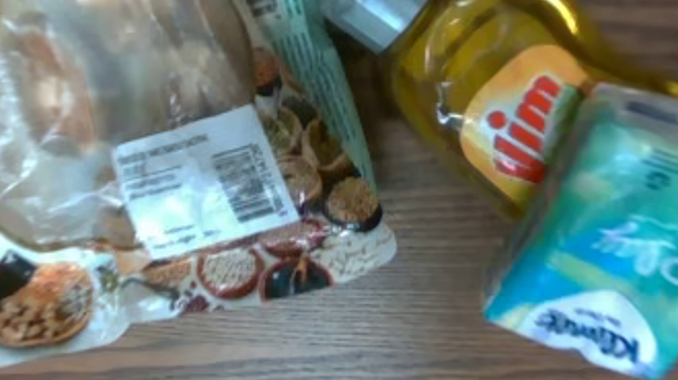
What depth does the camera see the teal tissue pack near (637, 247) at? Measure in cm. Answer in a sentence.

Along the camera's viewing axis, the teal tissue pack near (637, 247) is 18.9 cm out.

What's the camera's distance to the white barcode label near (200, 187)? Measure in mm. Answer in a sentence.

Seen from the camera, the white barcode label near (200, 187) lies at a depth of 192 mm.

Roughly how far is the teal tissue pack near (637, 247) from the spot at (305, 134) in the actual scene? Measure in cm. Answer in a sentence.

The spot at (305, 134) lies at a distance from the teal tissue pack near (637, 247) of about 9.1 cm.

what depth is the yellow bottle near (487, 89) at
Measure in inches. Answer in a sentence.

From the viewpoint of this photo, the yellow bottle near (487, 89) is 7.8 in away.

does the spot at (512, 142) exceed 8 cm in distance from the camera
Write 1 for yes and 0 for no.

1

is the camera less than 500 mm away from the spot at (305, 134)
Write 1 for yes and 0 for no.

1

